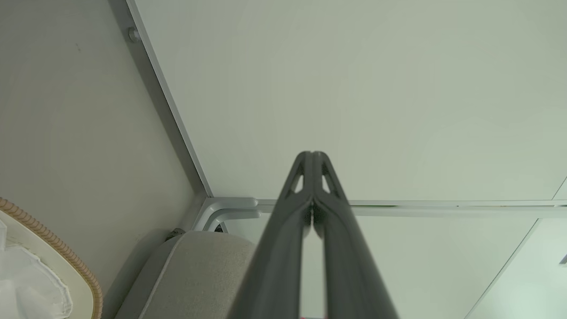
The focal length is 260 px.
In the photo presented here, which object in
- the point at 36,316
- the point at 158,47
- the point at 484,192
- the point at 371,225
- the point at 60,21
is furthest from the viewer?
the point at 371,225

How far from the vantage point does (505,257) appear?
88.2cm

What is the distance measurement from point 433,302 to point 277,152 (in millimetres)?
1069

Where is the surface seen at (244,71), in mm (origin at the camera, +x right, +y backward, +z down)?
(-88, -594, -200)

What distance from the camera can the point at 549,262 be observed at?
0.857 metres

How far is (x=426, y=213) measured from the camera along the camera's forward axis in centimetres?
79.1

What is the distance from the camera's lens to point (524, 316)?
3.787 feet

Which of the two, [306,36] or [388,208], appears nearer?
[306,36]

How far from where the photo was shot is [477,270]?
3.138 ft

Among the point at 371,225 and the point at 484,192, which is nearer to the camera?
the point at 484,192

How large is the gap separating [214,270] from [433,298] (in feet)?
3.520

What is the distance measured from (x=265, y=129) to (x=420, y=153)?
1.363 ft

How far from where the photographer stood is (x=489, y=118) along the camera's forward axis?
21.82 inches

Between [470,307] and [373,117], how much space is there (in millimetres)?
1145

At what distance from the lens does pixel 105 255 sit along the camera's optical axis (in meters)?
0.569

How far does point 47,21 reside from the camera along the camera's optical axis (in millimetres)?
435

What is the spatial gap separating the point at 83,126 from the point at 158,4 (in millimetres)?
281

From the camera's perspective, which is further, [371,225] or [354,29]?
[371,225]

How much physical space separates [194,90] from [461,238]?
3.114ft

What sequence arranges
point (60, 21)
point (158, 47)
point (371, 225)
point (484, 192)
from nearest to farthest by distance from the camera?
point (60, 21) < point (158, 47) < point (484, 192) < point (371, 225)

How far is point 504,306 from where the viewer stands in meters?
1.108

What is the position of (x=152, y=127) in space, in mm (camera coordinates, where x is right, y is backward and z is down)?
(-343, -706, -85)

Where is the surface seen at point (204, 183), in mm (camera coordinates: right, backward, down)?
(-256, -877, 78)
